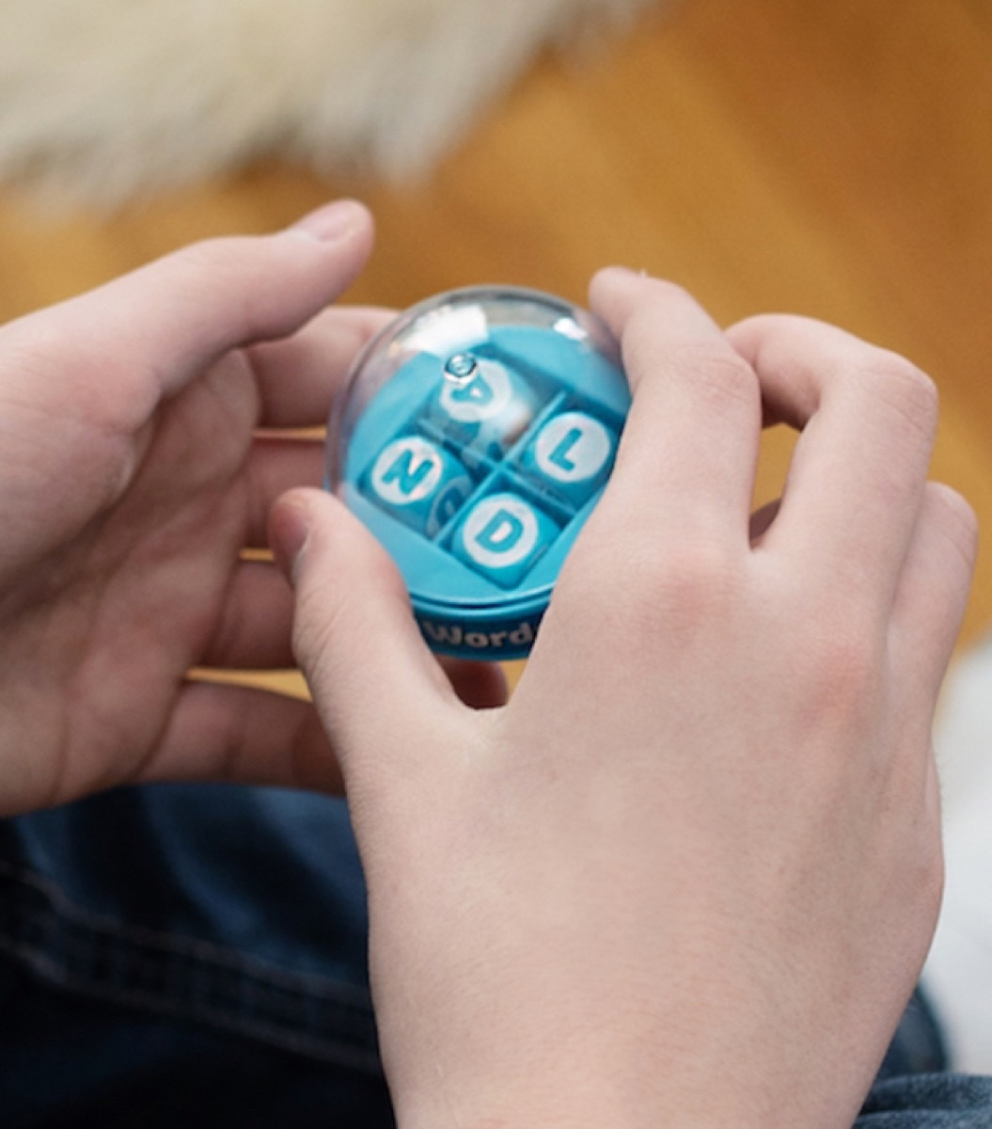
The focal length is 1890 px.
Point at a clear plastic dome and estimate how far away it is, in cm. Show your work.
Position in the image: (480, 453)
Edges: (452, 653), (500, 287)
Size in the image = sqrt((500 - 452)^2 + (653 - 287)^2) = 369 px
True size ≈ 6.4 cm
Depth = focal length * true size / size in the image = 1890 * 6.4 / 369 = 32.8 cm
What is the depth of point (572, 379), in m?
0.334
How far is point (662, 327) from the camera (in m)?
0.303
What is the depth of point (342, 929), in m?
0.376
